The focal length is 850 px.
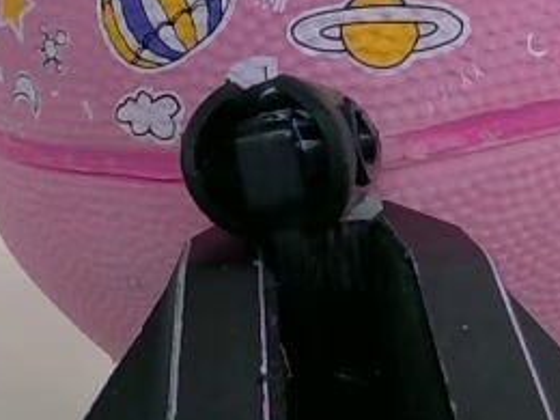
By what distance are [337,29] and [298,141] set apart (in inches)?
1.04

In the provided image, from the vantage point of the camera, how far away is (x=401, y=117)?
0.102 m

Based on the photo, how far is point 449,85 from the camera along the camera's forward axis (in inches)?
4.08

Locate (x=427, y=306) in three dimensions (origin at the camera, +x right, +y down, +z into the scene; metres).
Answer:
(0.012, 0.008, 0.071)

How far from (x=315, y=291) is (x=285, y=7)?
0.126 ft

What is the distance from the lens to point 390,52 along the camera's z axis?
0.102 meters

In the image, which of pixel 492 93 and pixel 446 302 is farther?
pixel 492 93

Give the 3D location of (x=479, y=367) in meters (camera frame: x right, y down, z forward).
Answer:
(0.015, 0.012, 0.066)

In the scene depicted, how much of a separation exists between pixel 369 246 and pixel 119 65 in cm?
4.6

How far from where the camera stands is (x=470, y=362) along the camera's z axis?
0.066 m

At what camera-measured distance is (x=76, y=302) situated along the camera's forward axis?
13.4 centimetres

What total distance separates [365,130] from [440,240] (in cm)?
1.5

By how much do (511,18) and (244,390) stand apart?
63 mm

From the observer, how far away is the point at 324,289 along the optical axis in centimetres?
8.3

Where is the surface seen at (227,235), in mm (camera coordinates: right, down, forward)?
(-6, 3, 87)

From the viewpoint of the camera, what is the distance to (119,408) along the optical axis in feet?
0.218

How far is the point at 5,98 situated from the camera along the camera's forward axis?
0.412ft

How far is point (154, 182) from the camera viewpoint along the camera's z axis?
0.369 feet

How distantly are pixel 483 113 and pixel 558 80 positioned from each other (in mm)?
12
